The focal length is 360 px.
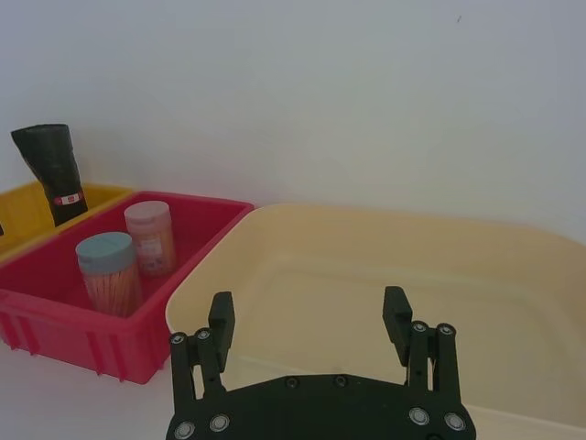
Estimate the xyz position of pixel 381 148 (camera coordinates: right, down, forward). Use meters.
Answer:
(0.096, -0.079, 0.399)

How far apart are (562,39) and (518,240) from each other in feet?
0.628

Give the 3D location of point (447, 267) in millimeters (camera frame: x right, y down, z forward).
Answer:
(173, 53, 407)

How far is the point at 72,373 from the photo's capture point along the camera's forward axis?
302 mm

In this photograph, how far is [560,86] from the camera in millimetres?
327

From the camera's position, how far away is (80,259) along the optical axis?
325 millimetres

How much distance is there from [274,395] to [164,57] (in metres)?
0.431

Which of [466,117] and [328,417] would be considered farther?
[466,117]

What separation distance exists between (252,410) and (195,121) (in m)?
0.406

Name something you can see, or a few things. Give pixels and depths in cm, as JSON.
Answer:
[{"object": "cream tub", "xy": [309, 308], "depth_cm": 38.1}]

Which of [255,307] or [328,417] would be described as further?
[255,307]

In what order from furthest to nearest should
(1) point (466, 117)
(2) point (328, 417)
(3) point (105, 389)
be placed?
1. (1) point (466, 117)
2. (3) point (105, 389)
3. (2) point (328, 417)

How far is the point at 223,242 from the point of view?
0.358 metres

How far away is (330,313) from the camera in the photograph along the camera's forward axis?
371 mm

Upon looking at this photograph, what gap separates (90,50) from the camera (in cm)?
44.9

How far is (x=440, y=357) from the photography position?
13.4cm

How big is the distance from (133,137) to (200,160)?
10.1 centimetres

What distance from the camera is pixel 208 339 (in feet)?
0.469
